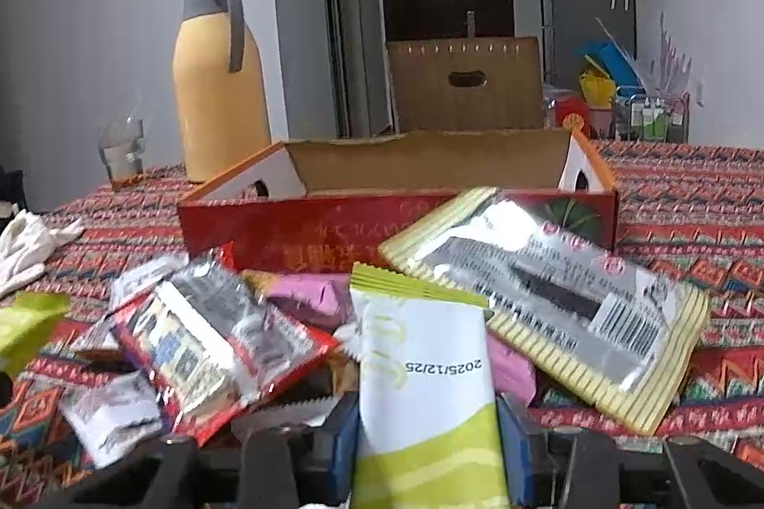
Operator: Which way across the photo must the yellow-striped packet at column 483, row 244 be dragged so that it reaches the red cardboard box at column 298, row 205? Answer right or left.
Robot: left
Operator: Is the yellow-striped packet at column 483, row 244 less than 0.03 meters wide from edge to edge? True or false?
Robot: False
